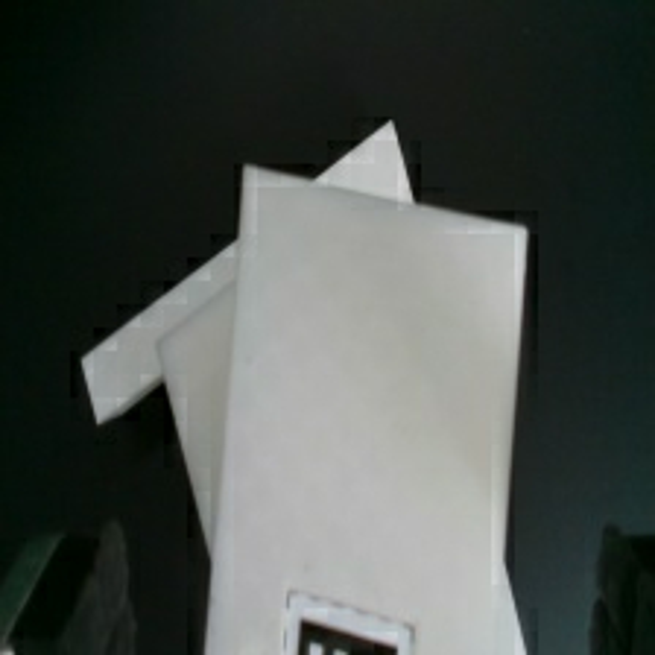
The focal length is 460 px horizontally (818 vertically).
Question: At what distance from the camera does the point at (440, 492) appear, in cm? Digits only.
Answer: 8.9

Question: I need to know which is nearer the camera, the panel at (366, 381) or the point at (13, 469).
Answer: panel at (366, 381)

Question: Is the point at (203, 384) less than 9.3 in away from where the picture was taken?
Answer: yes

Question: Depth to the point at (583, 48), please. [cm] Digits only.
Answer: 27.1

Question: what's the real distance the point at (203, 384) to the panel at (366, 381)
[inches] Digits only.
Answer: 2.3

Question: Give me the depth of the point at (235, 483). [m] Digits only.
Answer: 0.088

